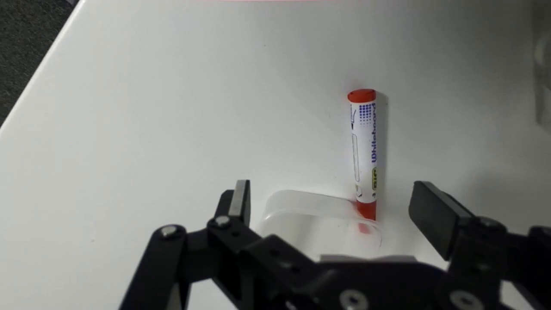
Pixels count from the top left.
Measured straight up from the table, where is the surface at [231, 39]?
Its height is 0.000m.

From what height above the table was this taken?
It's 0.248m up.

